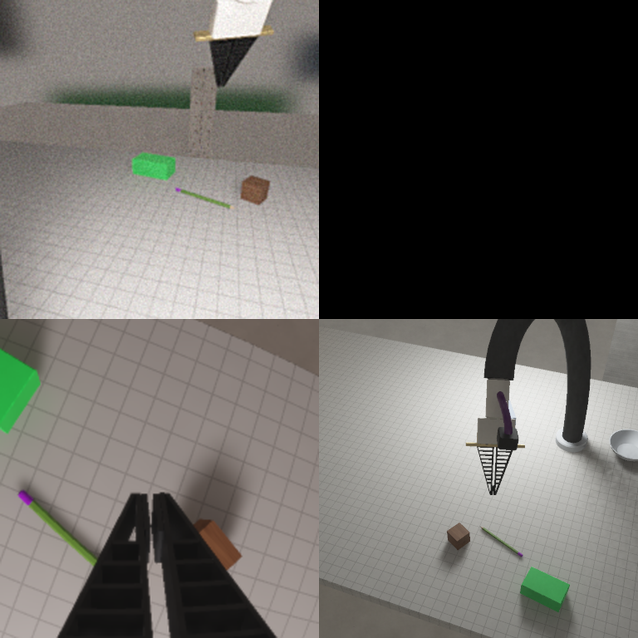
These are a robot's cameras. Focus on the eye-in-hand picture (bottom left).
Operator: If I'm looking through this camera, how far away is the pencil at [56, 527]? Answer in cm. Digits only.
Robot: 32.4
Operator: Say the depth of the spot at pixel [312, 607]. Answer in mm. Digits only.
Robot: 366
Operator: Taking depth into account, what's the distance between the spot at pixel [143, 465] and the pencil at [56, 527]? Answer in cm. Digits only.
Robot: 8.7
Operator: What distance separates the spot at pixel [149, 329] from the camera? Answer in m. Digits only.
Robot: 0.356
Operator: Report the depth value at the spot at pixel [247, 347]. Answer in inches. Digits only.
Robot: 14.6
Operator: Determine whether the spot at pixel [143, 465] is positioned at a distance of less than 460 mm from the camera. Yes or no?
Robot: yes
